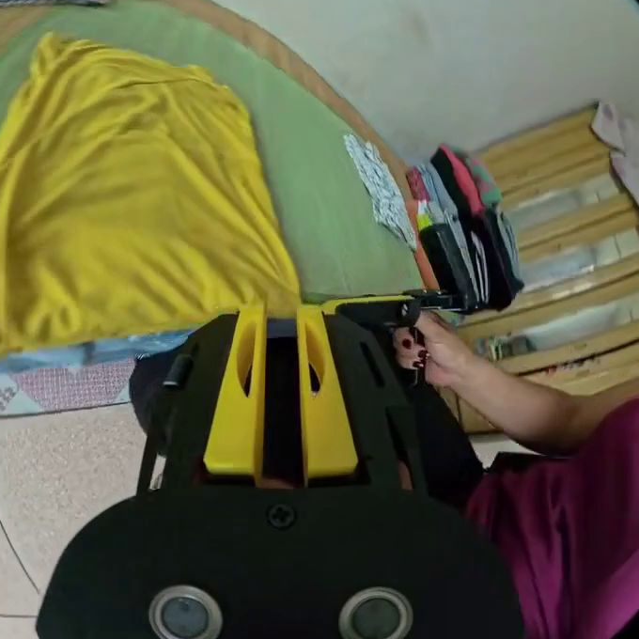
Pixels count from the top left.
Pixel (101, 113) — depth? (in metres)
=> approximately 0.172 m
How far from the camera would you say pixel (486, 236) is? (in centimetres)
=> approximately 123.5 cm
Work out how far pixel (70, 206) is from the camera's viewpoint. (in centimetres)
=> approximately 15.2 cm
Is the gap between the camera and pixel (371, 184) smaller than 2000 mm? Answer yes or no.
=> yes
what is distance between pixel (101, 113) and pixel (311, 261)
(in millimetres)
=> approximately 378 mm
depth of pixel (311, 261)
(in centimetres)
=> approximately 44.2 cm
